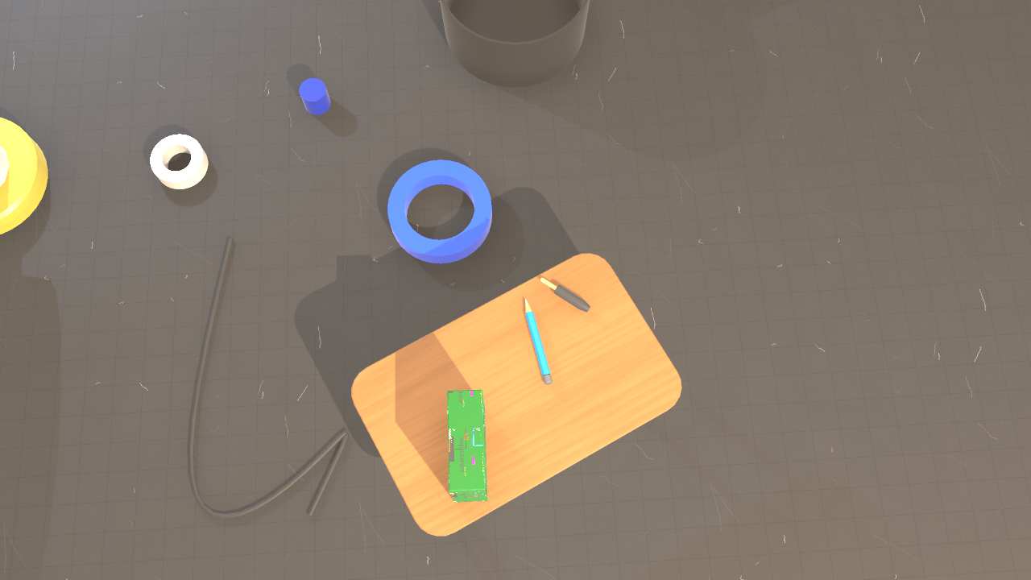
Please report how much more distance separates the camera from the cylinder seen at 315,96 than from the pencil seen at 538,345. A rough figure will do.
18 centimeters
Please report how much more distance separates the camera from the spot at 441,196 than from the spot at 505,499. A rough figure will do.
22 centimeters
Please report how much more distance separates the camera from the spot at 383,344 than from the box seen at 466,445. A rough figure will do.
23 centimeters
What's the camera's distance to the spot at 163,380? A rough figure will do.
107 centimeters
